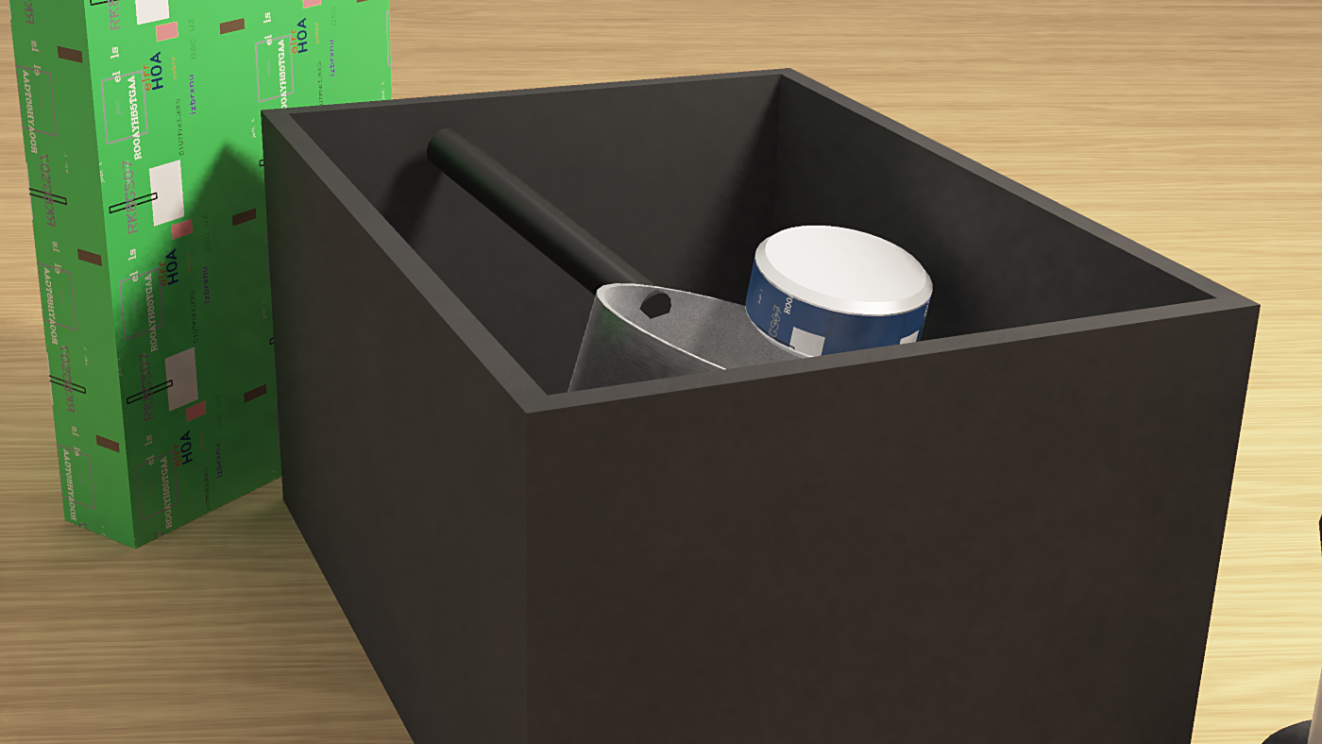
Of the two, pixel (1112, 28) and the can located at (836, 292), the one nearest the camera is the can located at (836, 292).
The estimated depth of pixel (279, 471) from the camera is 1.06 meters.
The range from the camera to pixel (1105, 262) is 0.79 meters.
